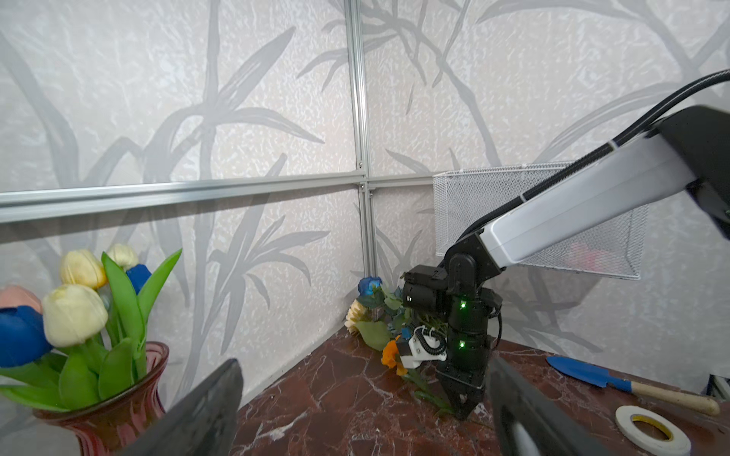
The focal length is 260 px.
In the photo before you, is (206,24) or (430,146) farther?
(430,146)

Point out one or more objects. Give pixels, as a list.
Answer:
- orange flower (390, 352)

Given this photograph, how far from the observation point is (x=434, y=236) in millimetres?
731

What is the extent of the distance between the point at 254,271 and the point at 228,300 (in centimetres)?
7.0

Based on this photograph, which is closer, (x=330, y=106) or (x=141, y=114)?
(x=141, y=114)

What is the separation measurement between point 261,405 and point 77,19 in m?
0.61

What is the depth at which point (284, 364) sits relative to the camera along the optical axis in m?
0.61

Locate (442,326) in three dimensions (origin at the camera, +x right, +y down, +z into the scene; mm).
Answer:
(135, 159, 439)

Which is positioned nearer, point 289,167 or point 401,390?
point 401,390

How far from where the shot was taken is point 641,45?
0.44m

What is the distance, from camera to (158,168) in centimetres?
40.5

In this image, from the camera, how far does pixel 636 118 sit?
0.46 metres

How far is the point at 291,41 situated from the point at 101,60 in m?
0.36

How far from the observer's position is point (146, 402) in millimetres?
281

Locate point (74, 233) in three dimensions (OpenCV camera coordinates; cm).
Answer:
(-38.1, 0.8, 33.6)

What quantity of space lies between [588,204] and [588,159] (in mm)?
47

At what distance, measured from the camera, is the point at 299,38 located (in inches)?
24.11

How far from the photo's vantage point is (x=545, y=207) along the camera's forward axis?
295 mm
